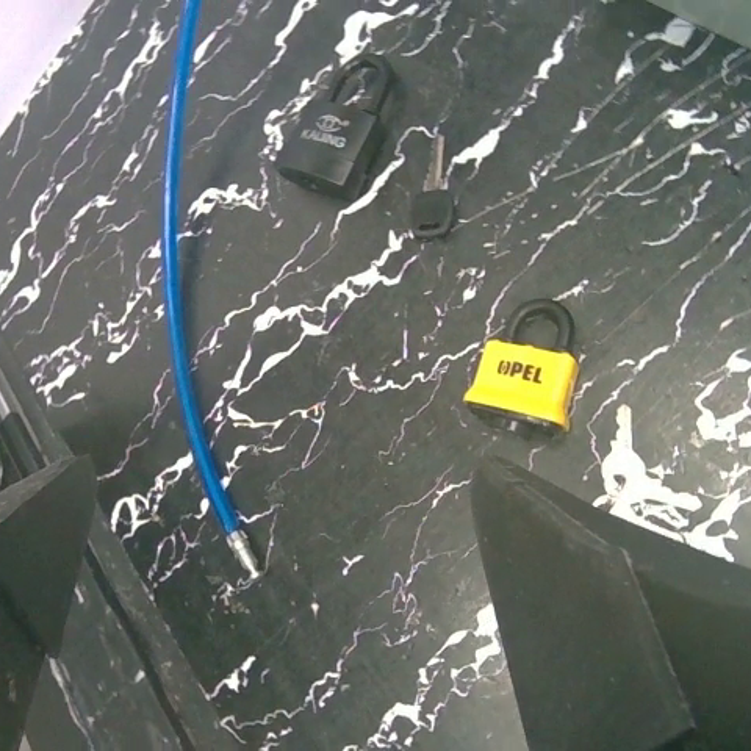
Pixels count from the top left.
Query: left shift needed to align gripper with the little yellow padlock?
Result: No.
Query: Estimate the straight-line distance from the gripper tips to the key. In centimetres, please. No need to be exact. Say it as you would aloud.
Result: Twenty-eight centimetres.
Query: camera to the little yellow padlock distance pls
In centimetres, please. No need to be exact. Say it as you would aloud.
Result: Thirty-two centimetres.
